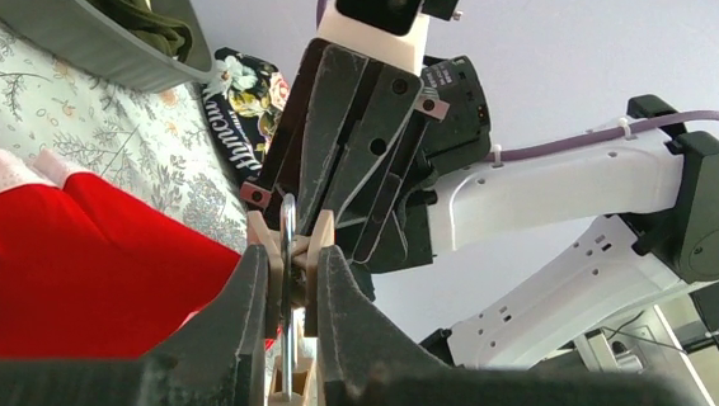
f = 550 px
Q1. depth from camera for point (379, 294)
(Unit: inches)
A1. about 35.9 in

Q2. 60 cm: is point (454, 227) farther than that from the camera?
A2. no

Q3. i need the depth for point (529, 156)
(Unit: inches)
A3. about 16.1 in

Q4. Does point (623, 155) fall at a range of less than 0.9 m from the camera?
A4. yes

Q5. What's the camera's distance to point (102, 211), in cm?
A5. about 21.3 cm

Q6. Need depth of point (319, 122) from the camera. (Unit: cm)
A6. about 25.5 cm

